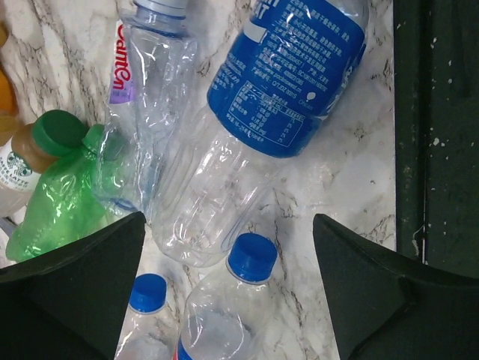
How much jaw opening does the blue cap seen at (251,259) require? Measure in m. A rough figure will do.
0.03 meters
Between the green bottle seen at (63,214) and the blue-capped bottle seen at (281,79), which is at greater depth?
The green bottle
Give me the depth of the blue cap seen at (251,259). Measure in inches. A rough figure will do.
7 inches
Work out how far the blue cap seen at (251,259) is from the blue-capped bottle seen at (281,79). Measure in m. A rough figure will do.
0.11 meters
